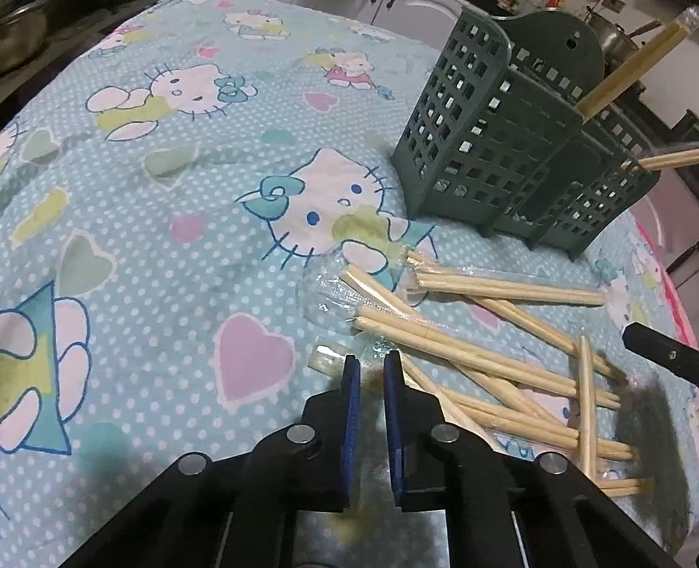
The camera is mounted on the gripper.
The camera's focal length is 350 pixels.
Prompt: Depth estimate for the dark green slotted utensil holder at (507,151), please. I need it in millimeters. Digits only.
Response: 170

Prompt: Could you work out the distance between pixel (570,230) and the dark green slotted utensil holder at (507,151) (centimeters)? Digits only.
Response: 11.2

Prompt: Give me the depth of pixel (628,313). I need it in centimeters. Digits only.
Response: 24.8

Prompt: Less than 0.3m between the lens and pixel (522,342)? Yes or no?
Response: Yes

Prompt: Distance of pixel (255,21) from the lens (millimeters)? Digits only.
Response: 340

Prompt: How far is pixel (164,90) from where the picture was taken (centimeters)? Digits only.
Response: 20.1

